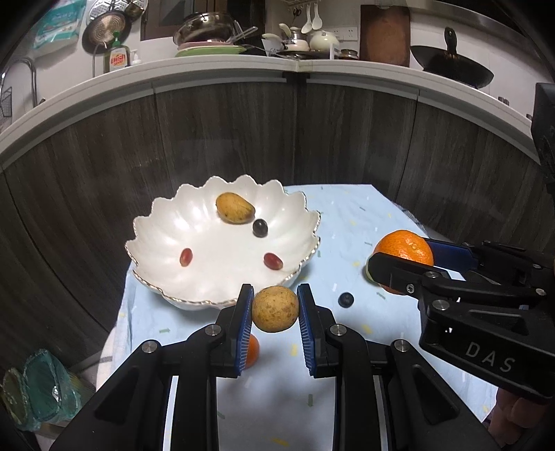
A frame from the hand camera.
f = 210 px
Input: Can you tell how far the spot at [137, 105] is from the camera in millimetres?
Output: The depth is 315 millimetres.
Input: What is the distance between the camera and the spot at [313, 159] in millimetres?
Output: The depth is 668 millimetres.
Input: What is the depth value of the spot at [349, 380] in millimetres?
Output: Its depth is about 49 millimetres.
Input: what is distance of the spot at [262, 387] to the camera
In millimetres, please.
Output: I'd estimate 180 millimetres.
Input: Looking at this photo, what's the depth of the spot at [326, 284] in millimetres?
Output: 290 millimetres from the camera.
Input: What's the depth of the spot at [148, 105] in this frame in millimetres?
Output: 332 millimetres.
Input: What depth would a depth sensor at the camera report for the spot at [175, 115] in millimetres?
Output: The spot at [175, 115] sits about 389 millimetres away.
